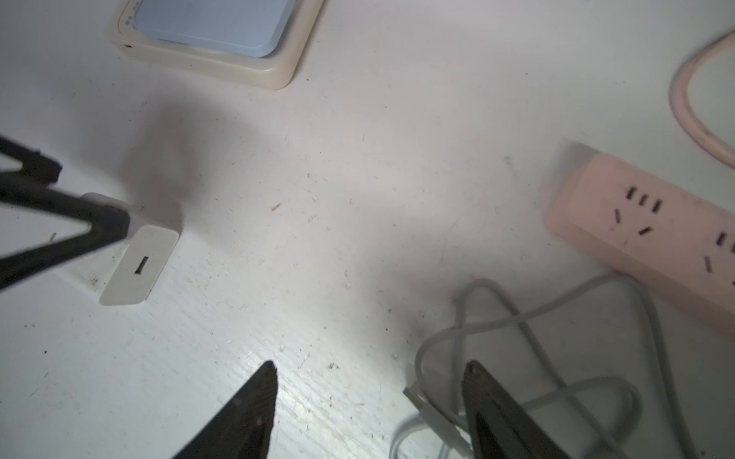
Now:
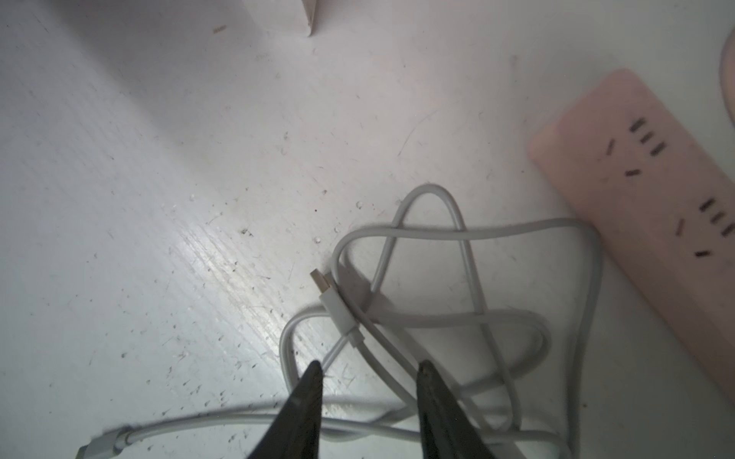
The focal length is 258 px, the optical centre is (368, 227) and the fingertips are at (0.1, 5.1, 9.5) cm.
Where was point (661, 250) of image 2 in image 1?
[701, 289]
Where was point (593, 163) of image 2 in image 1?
[609, 232]
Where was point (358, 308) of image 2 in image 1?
[449, 411]
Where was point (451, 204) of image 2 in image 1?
[499, 291]
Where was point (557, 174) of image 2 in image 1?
[580, 242]
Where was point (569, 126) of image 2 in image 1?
[576, 208]
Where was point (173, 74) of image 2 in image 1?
[248, 251]
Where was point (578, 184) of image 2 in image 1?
[603, 249]
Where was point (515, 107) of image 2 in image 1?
[521, 194]
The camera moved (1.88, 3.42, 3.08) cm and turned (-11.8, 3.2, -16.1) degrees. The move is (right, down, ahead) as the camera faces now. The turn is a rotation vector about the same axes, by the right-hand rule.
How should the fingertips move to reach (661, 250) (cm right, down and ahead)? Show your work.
In image 1: (701, 289)
Lens distortion: small
With the camera's turn undone = (701, 289) rotated by (11.8, -3.2, 16.1) degrees = (629, 310)
Shift in y = 310 - 250 = 60 px
Pixels from centre = 310 - 227 = 83 px
Depth = (focal length × move down - pixels from centre × move ahead) / shift = (258 × 3.42 - 83 × 3.08) / 60 = (882.36 - 255.64) / 60 = 626.72 / 60 = 10.4 cm
Right of the camera = (x - centre x) × depth / focal length = (661 - 368) × 10.4 / 258 = 11.8 cm
Down from the camera = (y - centre y) × depth / focal length = (250 - 227) × 10.4 / 258 = 0.9 cm
From the fingertips = (right, down, depth) - fingertips = (11.8, 0.9, 10.4) - (0.1, 5.1, 9.5) = (11.7, -4.2, 0.9) cm
Would closing now pinch that exact spot? no
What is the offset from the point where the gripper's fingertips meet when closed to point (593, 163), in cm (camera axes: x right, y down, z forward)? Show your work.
In image 1: (609, 232)
Lens distortion: small
With the camera's turn undone = (609, 232) rotated by (11.8, -3.2, 16.1) degrees = (579, 242)
Shift in y = 242 - 163 = 79 px
Pixels from centre = 242 - 227 = 15 px
Depth = (focal length × move down - pixels from centre × move ahead) / shift = (258 × 3.42 - 15 × 3.08) / 79 = (882.36 - 46.2) / 79 = 836.16 / 79 = 10.6 cm
Right of the camera ≈ 9.3 cm
Down from the camera ≈ -2.4 cm
From the fingertips = (right, down, depth) - fingertips = (9.3, -2.4, 10.6) - (0.1, 5.1, 9.5) = (9.2, -7.5, 1.1) cm
Would closing now pinch that exact spot? no
